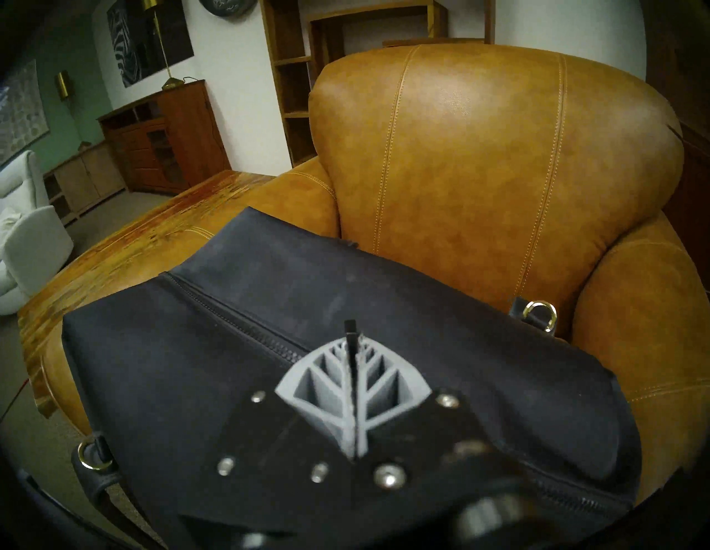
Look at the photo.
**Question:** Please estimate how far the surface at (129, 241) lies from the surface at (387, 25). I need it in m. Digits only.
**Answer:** 1.556

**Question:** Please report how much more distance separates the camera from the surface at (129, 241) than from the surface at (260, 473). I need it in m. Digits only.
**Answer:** 0.867

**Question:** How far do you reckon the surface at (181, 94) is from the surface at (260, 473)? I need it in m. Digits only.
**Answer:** 2.602

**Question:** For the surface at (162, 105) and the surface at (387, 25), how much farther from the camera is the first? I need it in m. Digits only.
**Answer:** 0.575

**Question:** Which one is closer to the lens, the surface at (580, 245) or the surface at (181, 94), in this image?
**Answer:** surface at (580, 245)

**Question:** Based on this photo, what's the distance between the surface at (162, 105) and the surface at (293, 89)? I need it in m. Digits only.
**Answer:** 1.136

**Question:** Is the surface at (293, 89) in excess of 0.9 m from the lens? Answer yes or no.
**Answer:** yes

